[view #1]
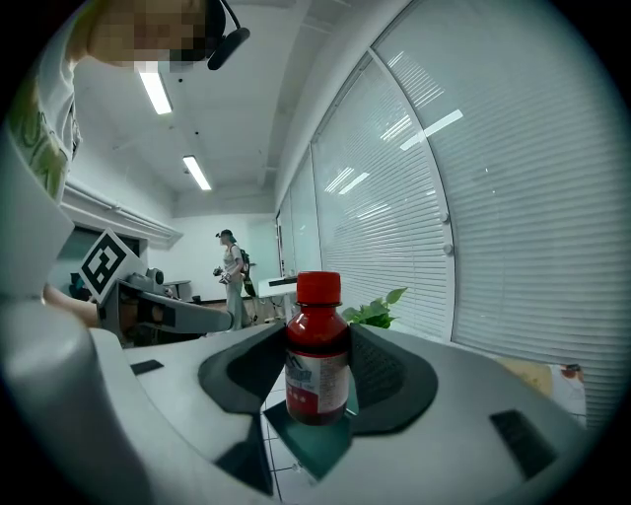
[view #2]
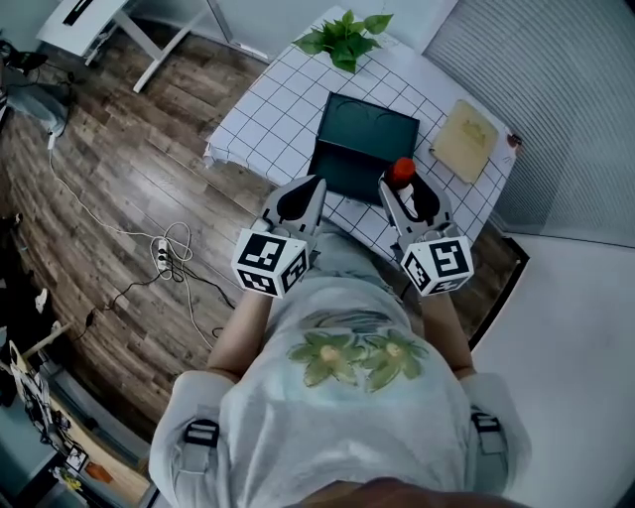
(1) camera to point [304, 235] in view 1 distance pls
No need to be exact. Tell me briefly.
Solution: 2.0 metres or so.
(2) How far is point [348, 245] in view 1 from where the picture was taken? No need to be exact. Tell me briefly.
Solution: Looks like 1.0 metres.
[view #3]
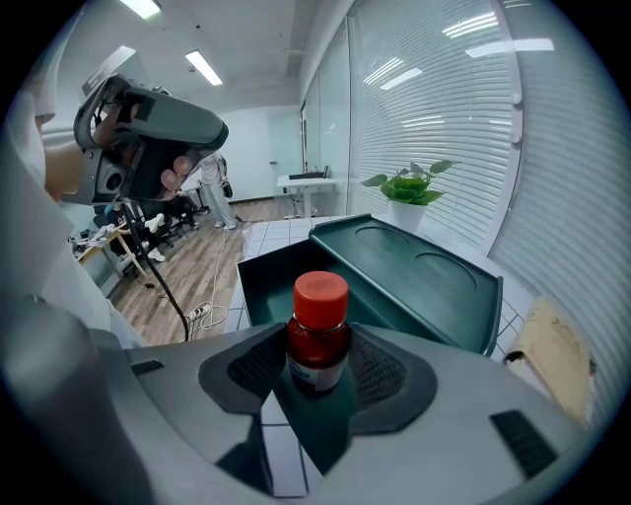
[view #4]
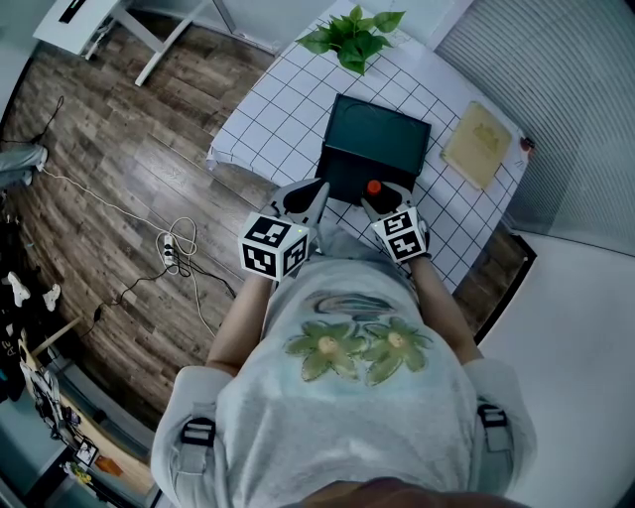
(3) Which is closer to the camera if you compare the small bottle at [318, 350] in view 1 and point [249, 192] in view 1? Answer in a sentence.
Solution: The small bottle at [318, 350] in view 1 is in front.
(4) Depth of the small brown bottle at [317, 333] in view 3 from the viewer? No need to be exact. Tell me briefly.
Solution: Maybe 0.1 metres.
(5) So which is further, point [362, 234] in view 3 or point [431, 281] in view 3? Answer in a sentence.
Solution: The farther one is point [362, 234] in view 3.
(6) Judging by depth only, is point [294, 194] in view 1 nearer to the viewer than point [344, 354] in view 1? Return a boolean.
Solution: False
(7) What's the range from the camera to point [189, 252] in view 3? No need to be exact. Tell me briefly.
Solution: 1.8 metres or so.
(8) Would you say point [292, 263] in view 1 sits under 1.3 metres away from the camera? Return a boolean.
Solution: False
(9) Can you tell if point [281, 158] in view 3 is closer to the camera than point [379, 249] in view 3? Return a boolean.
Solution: False
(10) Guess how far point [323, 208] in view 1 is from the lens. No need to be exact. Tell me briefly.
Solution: Roughly 1.3 metres.
